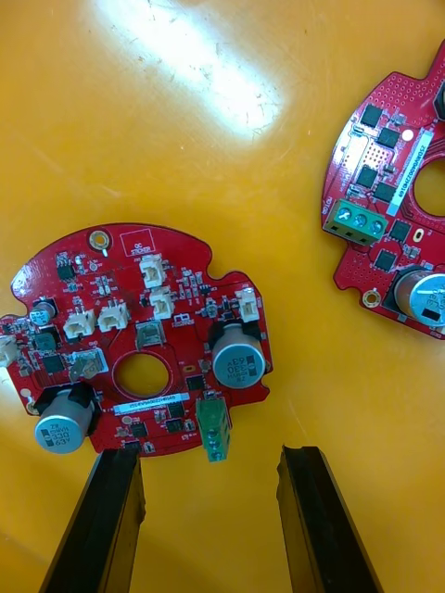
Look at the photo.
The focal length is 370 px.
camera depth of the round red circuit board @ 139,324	0.121 m.
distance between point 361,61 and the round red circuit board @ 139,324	0.112 m.
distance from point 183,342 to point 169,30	0.101 m.
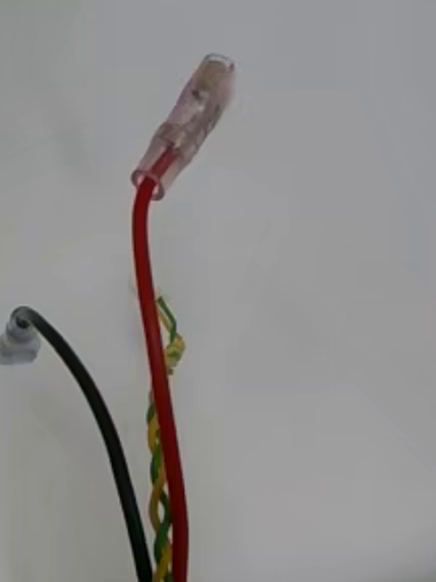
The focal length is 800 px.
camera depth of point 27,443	0.201 m.
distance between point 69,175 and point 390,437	0.102 m.
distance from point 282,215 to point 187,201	0.023 m.
